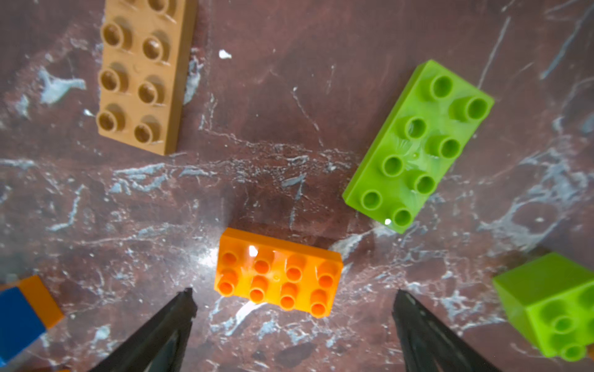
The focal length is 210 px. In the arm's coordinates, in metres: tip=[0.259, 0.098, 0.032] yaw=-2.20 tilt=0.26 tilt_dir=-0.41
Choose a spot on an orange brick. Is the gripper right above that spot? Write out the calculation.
Orange brick: at (271, 270)
Where the gripper would land: (293, 294)
Gap right in the picture ≈ -0.011 m
Gap up in the picture ≈ 0.010 m
Picture right, in the arm's axes = (cos(yaw), sin(yaw)) = (cos(-2.20), sin(-2.20)) = (-0.589, -0.808)
Picture up, in the arm's axes = (-sin(yaw), cos(yaw)) = (0.808, -0.589)
Move = gap right * picture right + gap up * picture up = -0.011 * (-0.589, -0.808) + 0.010 * (0.808, -0.589) = (0.015, 0.003) m
Target = tip + move = (0.259, 0.098) + (0.015, 0.003) = (0.274, 0.101) m
Length of the move = sqrt(0.015^2 + 0.003^2) = 0.015 m
Lined up (within 0.02 m)? 0.015 < 0.02, so yes
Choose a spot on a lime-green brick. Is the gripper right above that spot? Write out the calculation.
Lime-green brick: at (440, 110)
Where the gripper would land: (293, 294)
Gap right in the picture ≈ 0.059 m
Gap up in the picture ≈ 0.079 m
Picture right, in the arm's axes = (cos(yaw), sin(yaw)) = (cos(-2.20), sin(-2.20)) = (-0.589, -0.808)
Picture up, in the arm's axes = (-sin(yaw), cos(yaw)) = (0.808, -0.589)
Move = gap right * picture right + gap up * picture up = 0.059 * (-0.589, -0.808) + 0.079 * (0.808, -0.589) = (0.029, -0.094) m
Target = tip + move = (0.259, 0.098) + (0.029, -0.094) = (0.288, 0.004) m
Length of the move = sqrt(0.029^2 + (-0.094)^2) = 0.098 m
Lined up (within 0.02 m)? 0.098 >= 0.02, so no
